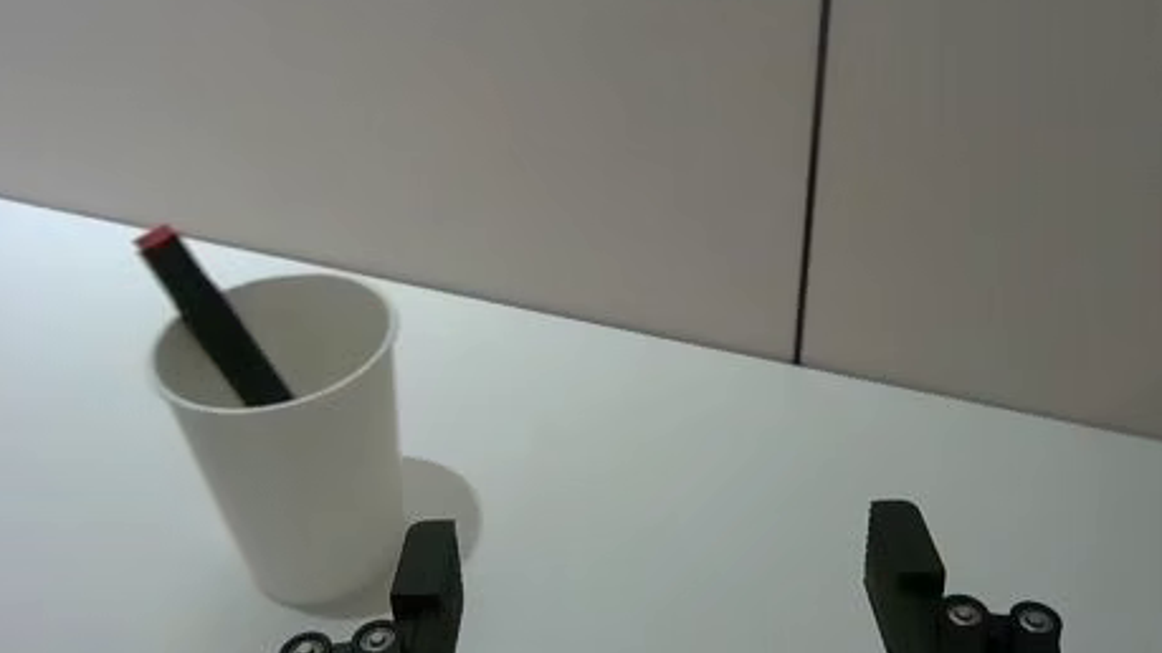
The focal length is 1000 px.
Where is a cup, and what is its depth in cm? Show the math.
Pixel: (299, 474)
Endpoints: (208, 483), (394, 390)
Span in the image = sqrt((394 - 208)^2 + (483 - 390)^2) = 208 px
Physical span: about 7.2 cm
Distance from the camera = focal length * physical span / span in the image = 1000 * 7.2 / 208 = 34.6 cm
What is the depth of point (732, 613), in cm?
41.1
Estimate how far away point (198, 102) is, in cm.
58.5
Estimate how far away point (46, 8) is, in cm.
58.8
